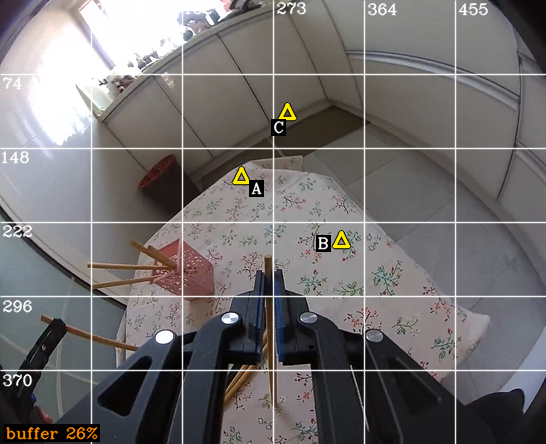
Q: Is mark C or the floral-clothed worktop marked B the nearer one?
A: It's the floral-clothed worktop marked B.
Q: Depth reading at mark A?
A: About 0.552 m from the camera.
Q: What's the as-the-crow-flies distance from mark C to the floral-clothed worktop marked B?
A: Somewhere around 1.079 m.
